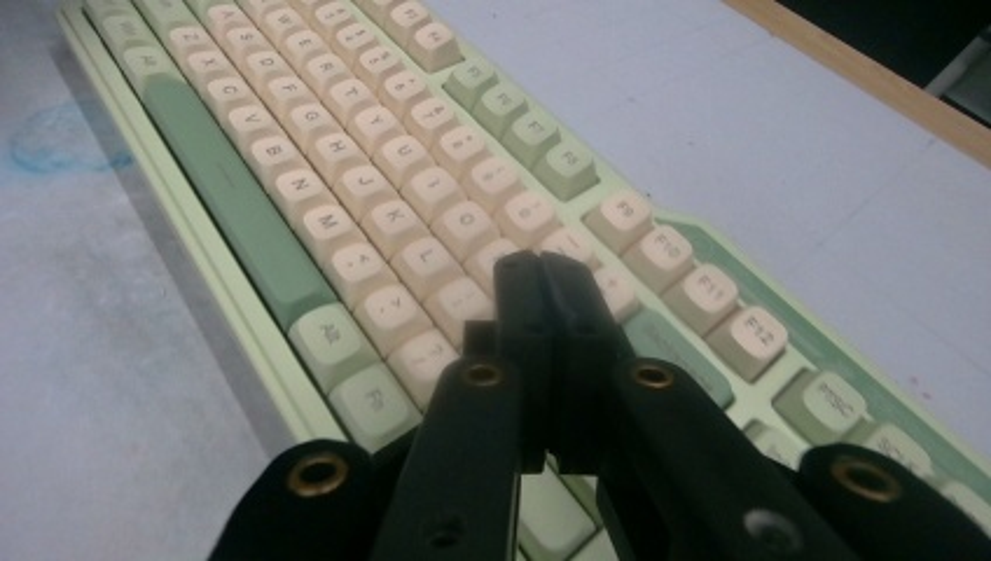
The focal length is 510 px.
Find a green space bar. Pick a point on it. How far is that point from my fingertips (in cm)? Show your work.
Where the fingertips would meet: pixel (534, 310), depth: about 11.2 cm
Green space bar: pixel (283, 274), depth: about 15.0 cm
Forward = object depth - fingertip depth = 15.0 - 11.2 = 3.8 cm
Right of the fingertips: about -7.1 cm
Down from the fingertips: about -0.8 cm
Straight-line distance = sqrt(forward^2 + right^2 + down^2) = sqrt(3.8^2 + (-7.1)^2 + (-0.8)^2) = 8.1 cm
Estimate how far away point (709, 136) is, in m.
0.268
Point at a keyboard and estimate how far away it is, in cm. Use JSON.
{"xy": [358, 167], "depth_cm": 17.6}
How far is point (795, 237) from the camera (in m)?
0.236
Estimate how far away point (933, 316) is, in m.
0.221
